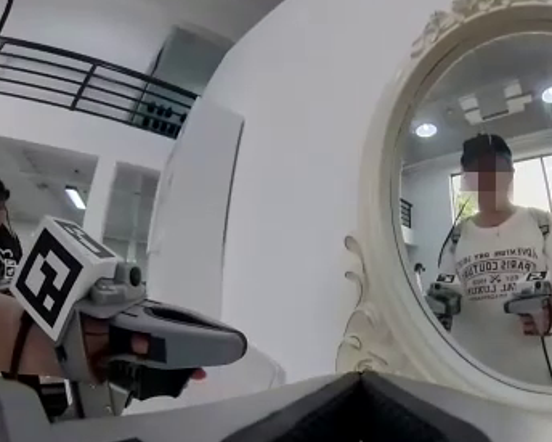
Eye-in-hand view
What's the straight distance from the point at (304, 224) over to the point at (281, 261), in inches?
That's roughly 5 inches.
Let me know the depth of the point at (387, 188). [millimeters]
Depth: 369 millimeters.
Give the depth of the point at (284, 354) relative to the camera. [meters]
Somewhere near 0.57 meters.
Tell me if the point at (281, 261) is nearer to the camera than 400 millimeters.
No.
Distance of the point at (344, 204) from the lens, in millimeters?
I'd say 488 millimeters.
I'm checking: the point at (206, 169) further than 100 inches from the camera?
No.
